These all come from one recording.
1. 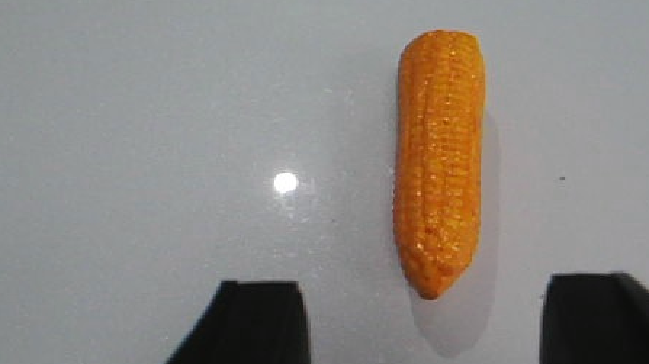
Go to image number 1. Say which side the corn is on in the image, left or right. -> Right
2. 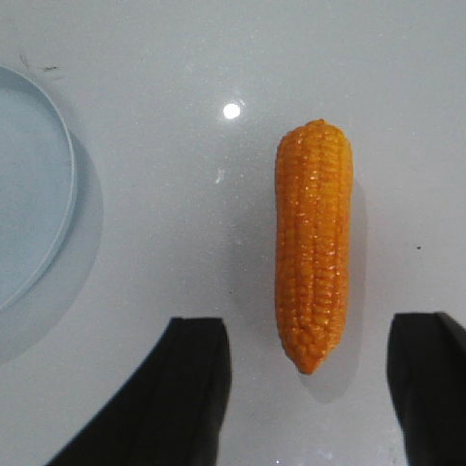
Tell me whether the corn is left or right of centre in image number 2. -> Right
